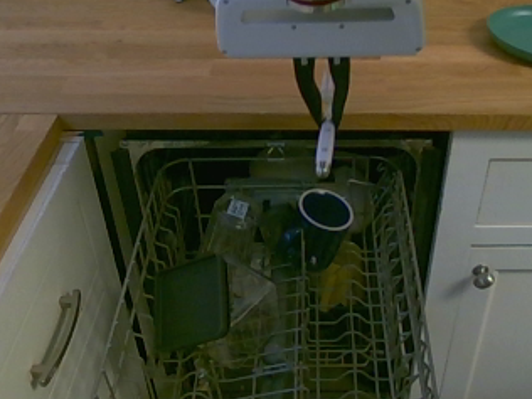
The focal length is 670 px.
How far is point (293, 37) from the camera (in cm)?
64.0
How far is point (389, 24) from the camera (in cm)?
61.7
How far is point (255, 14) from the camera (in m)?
0.63
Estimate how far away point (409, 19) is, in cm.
60.5
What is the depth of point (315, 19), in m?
0.63
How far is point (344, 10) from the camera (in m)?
0.62
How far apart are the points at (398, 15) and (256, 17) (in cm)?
13.2
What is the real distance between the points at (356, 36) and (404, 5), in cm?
5.7
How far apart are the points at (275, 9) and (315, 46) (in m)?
0.05
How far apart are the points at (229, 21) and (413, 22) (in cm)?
17.2
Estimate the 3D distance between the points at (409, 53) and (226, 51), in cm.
17.8
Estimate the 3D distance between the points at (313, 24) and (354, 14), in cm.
3.9
